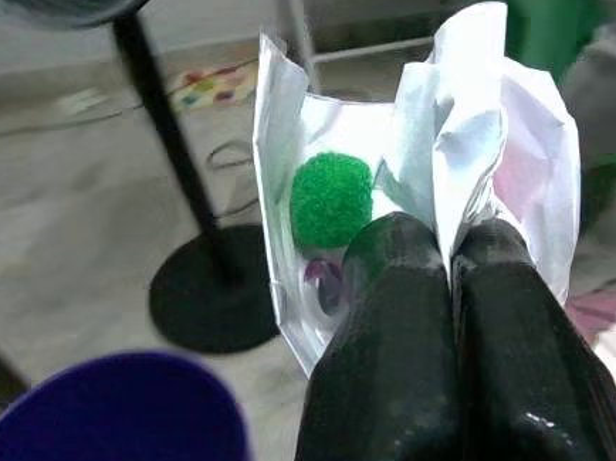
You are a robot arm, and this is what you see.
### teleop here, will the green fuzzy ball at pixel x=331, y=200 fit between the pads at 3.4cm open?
Yes

